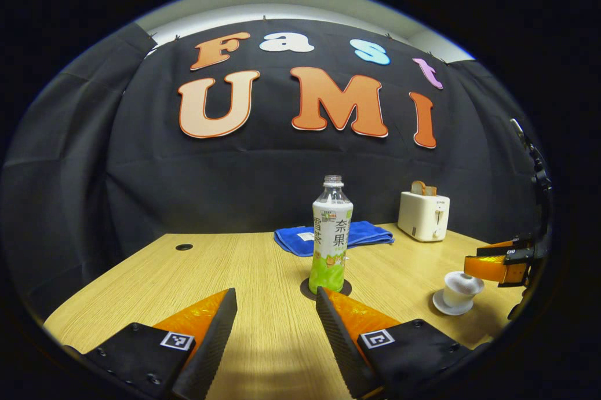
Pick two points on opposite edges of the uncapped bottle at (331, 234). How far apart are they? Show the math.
True size: about 5.0 cm
Edges: (314, 234), (348, 235)
Size in pixels = sqrt((348 - 314)^2 + (235 - 234)^2) = 34 px
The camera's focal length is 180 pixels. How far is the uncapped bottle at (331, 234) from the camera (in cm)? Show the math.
Distance = focal length * true size / size in pixels = 180 * 5.0 / 34 = 26.5 cm
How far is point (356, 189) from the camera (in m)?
0.60
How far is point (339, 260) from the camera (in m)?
0.26
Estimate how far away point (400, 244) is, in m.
0.46
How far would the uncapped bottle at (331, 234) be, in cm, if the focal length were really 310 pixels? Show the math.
Distance = focal length * true size / size in pixels = 310 * 5.0 / 34 = 45.6 cm
